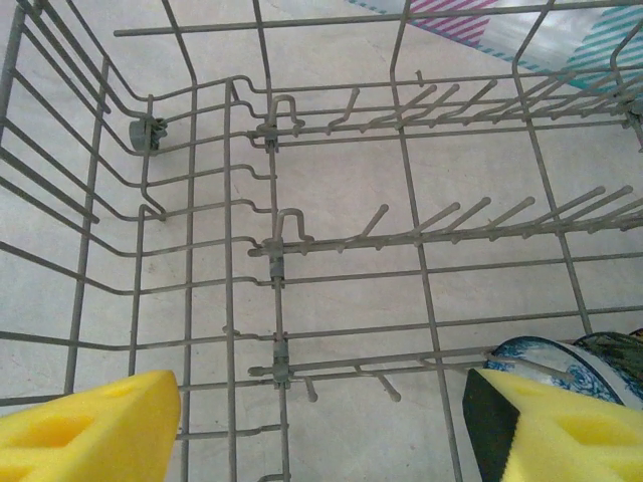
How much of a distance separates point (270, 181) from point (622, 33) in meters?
0.345

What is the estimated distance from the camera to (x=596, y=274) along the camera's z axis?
12.80 inches

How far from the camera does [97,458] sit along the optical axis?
0.200 feet

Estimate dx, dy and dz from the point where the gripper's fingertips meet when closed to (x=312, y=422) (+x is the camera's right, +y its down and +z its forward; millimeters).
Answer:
(-4, 97, 197)

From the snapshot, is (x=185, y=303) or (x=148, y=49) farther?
(x=148, y=49)

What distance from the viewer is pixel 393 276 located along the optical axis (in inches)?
12.85

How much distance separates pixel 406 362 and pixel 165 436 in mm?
244

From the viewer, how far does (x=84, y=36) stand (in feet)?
1.375

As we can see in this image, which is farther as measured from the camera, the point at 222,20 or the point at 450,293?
the point at 222,20

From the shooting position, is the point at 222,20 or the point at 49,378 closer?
the point at 49,378

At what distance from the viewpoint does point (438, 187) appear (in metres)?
0.355

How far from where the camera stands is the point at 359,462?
28.0 cm

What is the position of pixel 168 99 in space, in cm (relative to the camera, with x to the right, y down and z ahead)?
(-14.7, -14.1, 38.8)

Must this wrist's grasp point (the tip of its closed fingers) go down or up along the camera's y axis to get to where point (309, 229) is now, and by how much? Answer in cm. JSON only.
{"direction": "up", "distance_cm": 4.6}

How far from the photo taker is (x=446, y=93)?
371mm

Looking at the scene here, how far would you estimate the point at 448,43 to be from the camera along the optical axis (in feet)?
1.351

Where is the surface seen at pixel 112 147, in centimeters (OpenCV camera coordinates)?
(-19.3, -9.0, 36.9)

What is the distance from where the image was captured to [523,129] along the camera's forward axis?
1.215 ft

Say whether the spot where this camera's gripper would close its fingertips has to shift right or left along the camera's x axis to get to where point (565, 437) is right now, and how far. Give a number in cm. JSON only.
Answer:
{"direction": "right", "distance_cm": 3.8}

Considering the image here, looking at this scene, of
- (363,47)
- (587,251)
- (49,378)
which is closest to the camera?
(49,378)

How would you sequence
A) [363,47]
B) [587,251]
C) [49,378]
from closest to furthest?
[49,378], [587,251], [363,47]

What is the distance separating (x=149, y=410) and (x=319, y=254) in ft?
0.847

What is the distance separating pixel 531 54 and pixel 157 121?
1.249 ft

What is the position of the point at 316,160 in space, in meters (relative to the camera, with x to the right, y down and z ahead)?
(0.000, -0.076, 0.365)

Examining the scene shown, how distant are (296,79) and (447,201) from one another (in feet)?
0.629

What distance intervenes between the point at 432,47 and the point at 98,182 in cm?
35.6

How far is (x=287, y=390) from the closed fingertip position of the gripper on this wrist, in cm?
22.0
